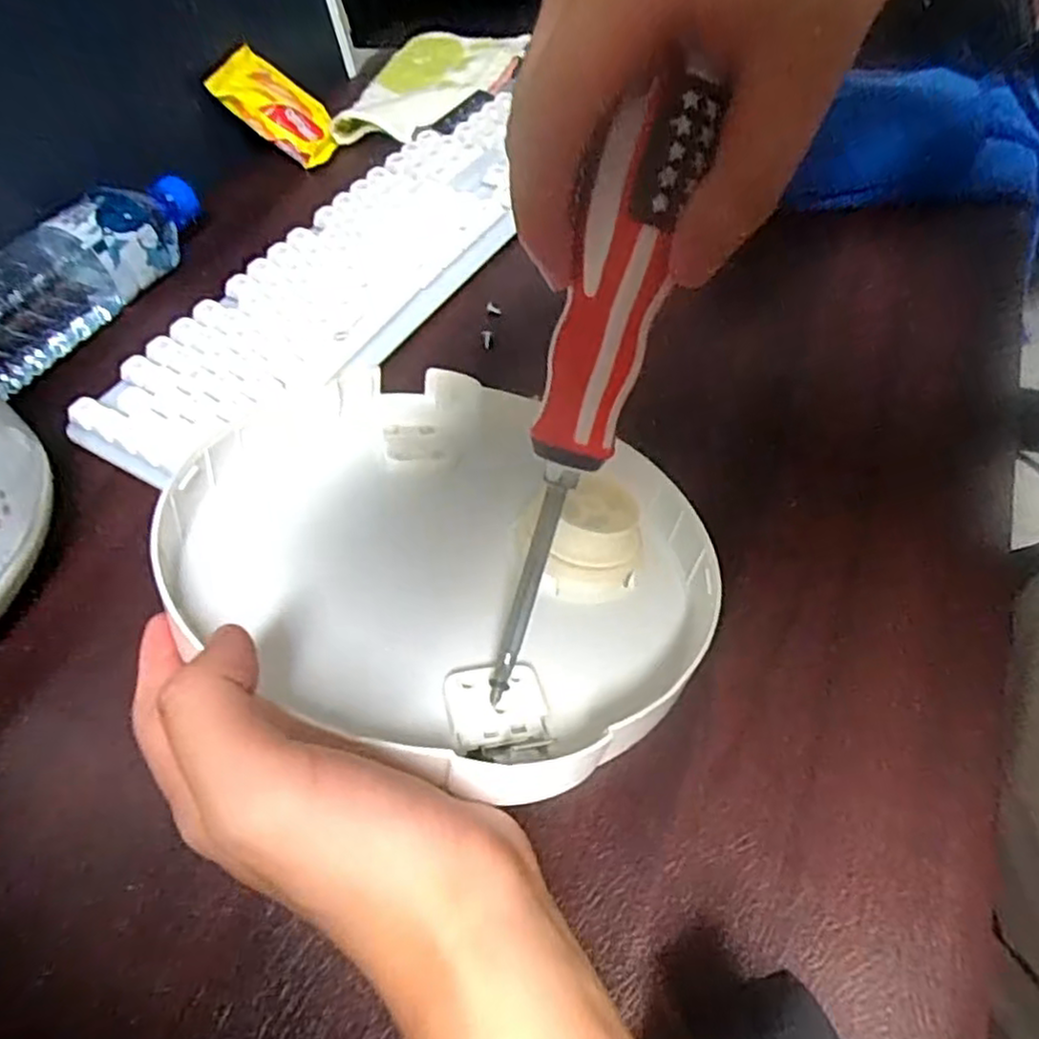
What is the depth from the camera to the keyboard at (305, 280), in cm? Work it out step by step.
Edges: (72, 442), (509, 102)
Real span across the line of sight ≈ 36.2 cm
Span in pixels = √((509 - 72)² + (442 - 102)²) = 554 px
Focal length ≈ 710 px
Distance from the camera = focal length · real span / span in pixels = 710 · 36.2 / 554 = 46.4 cm
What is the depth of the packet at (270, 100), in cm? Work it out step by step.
Edges: (219, 64), (334, 153)
Real span across the line of sight ≈ 12.0 cm
Span in pixels = √((334 - 219)² + (153 - 64)²) = 145 px
Distance from the camera = focal length · real span / span in pixels = 710 · 12.0 / 145 = 58.8 cm
